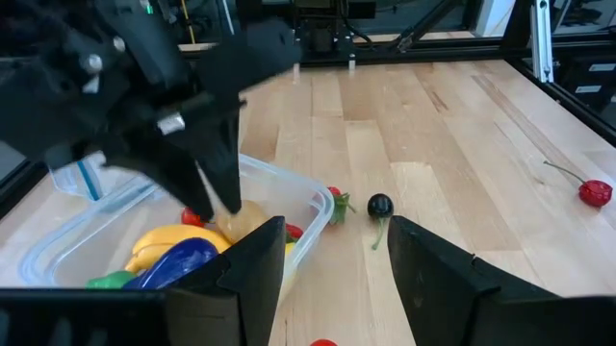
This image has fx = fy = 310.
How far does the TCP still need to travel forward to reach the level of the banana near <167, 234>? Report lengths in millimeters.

135 mm

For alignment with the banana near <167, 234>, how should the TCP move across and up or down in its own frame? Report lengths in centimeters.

left by 13.3 cm; down by 8.3 cm

